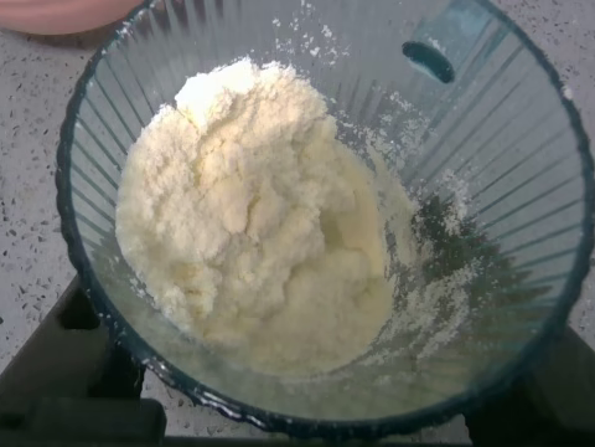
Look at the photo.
(1) Let me know the depth of the point at [16, 150]. Answer in a sentence.
Solution: It's about 0.175 m away.
(2) Let me know the depth of the point at [37, 299]. Answer in a sentence.
Solution: It's about 0.153 m away.
(3) Let me know the depth of the point at [415, 121]. Answer in a sentence.
Solution: It's about 0.114 m away.
